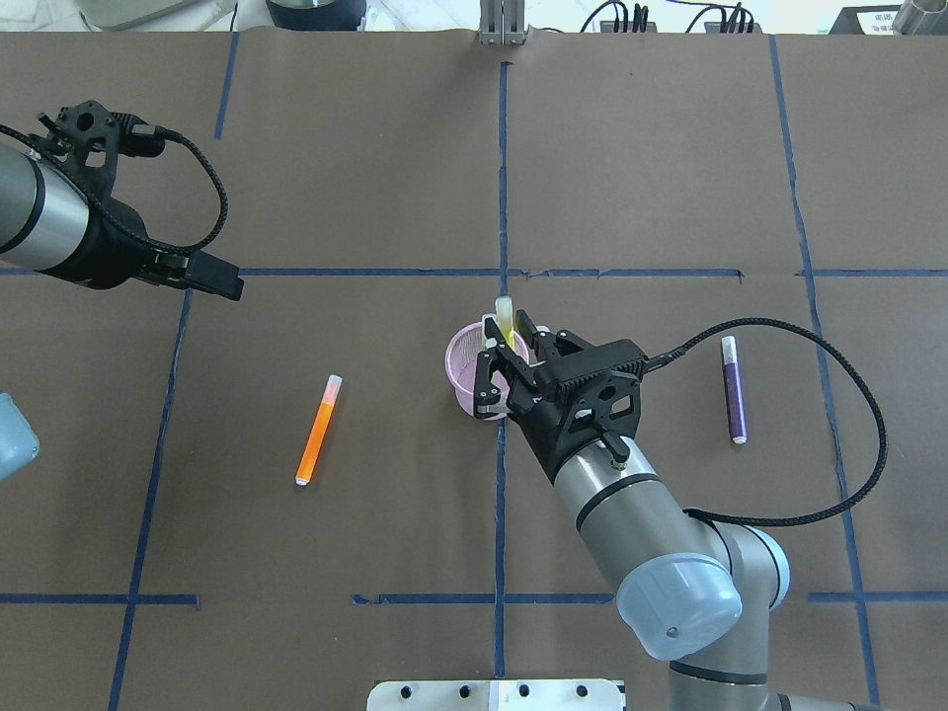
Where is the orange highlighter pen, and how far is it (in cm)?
(334, 381), 83.7 cm
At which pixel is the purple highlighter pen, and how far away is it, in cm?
(735, 395), 83.4 cm
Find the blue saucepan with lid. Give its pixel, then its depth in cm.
(290, 15), 110.2 cm
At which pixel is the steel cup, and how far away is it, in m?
(914, 17), 1.075 m
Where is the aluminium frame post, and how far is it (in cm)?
(503, 23), 99.2 cm
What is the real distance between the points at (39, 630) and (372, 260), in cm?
55.3
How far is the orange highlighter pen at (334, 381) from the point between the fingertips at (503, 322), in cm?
26.9
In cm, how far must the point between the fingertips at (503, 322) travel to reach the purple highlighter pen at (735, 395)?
32.7
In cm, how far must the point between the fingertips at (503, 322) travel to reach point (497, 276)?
22.6
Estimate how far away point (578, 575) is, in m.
0.76
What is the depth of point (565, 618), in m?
0.75
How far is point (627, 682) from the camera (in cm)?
72.8
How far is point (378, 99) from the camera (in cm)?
98.8
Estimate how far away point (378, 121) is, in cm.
98.1
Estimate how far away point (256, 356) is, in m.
0.85
